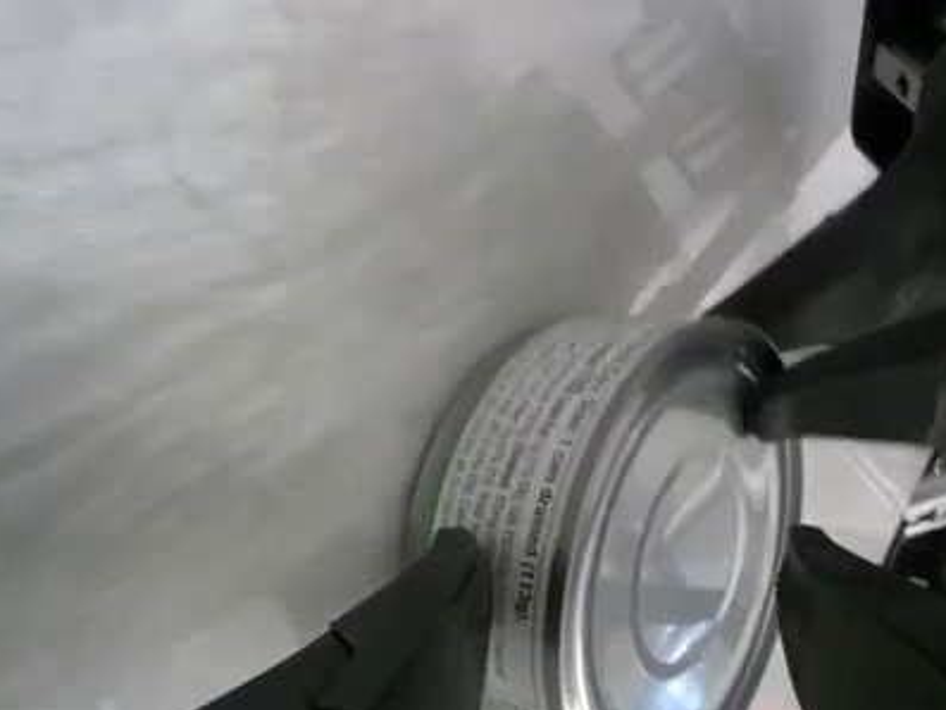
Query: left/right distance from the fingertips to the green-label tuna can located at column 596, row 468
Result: left by 0.5 cm
